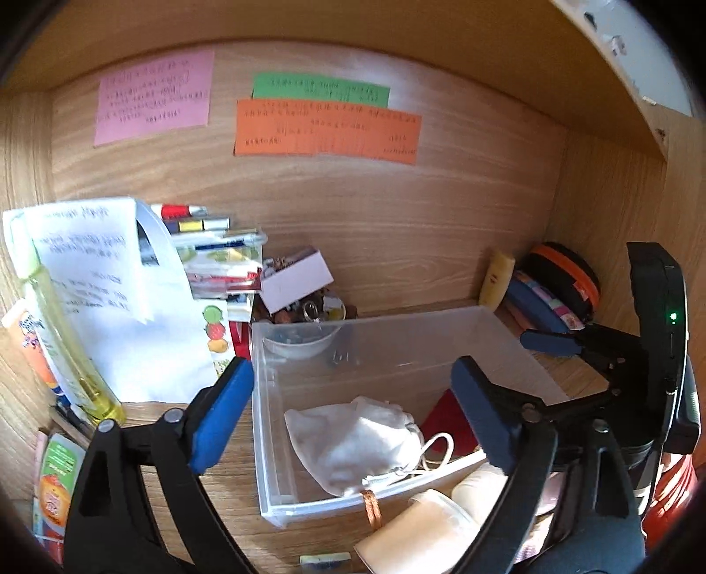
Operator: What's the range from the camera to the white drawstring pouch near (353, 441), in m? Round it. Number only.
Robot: 0.16
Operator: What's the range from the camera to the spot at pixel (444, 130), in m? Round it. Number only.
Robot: 0.29
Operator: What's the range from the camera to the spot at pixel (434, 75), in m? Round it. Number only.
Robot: 0.24
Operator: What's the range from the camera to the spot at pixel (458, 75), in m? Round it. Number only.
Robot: 0.24
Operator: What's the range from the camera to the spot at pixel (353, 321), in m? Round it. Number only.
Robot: 0.26
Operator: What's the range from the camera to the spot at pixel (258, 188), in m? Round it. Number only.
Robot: 0.27
